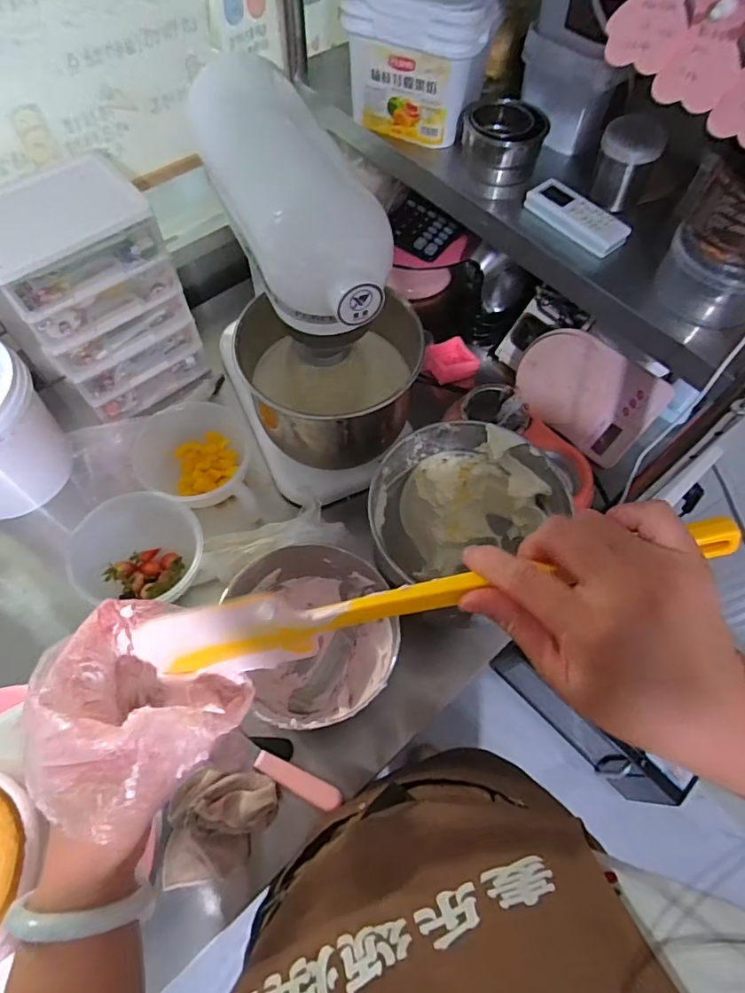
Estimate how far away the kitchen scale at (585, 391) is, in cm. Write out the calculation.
Edge pixels: (529, 347), (644, 433)
Real span parallel to the image plane ≈ 21.7 cm
Apparent span = √((644 - 529)² + (433 - 347)²) = 144 px
Focal length ≈ 530 px
Depth = focal length · real span / apparent span = 530 · 21.7 / 144 = 79.9 cm
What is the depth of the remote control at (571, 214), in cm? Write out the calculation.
Edge pixels: (531, 189), (621, 246)
Real span parallel to the image plane ≈ 12.4 cm
Apparent span = √((621 - 531)² + (246 - 189)²) = 107 px
Depth = focal length · real span / apparent span = 530 · 12.4 / 107 = 61.4 cm
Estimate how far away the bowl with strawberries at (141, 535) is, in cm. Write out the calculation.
Edge pixels: (67, 547), (203, 547)
Real span parallel to the image plane ≈ 18.0 cm
Apparent span = 203 - 67 = 136 px
Depth = focal length · real span / apparent span = 530 · 18.0 / 136 = 70.1 cm
